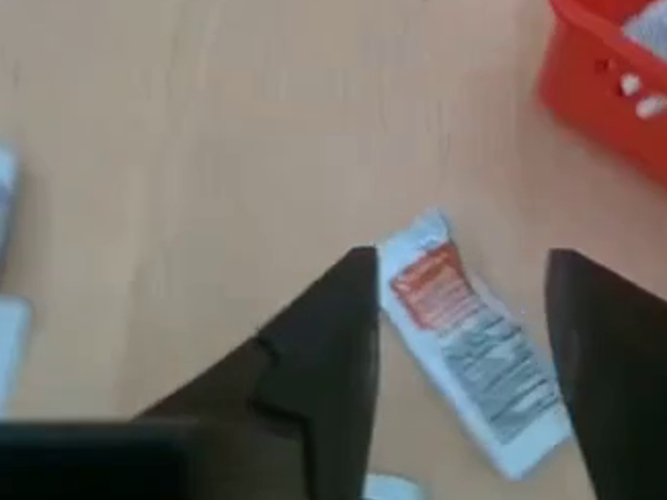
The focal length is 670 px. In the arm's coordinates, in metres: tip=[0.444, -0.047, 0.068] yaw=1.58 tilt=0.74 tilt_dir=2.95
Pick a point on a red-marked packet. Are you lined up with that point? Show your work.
Red-marked packet: at (475, 349)
Going straight down, the gripper lands at: (390, 339)
Offset right in the picture ≈ 0.021 m
Offset up in the picture ≈ -0.002 m
Picture right, in the arm's axes = (cos(yaw), sin(yaw)) = (cos(1.58), sin(1.58)) = (-0.009, 1.000)
Picture up, in the arm's axes = (-sin(yaw), cos(yaw)) = (-1.000, -0.009)
Move = offset right · picture right + offset up · picture up = 0.021 · (-0.009, 1.000) + (-0.002) · (-1.000, -0.009) = (0.002, 0.021) m
Target = tip + move = (0.444, -0.047) + (0.002, 0.021) = (0.446, -0.026) m
Length of the move = √(0.002² + 0.021²) = 0.021 m
Lined up (within 0.02 m)? 0.021 ≥ 0.02, so no
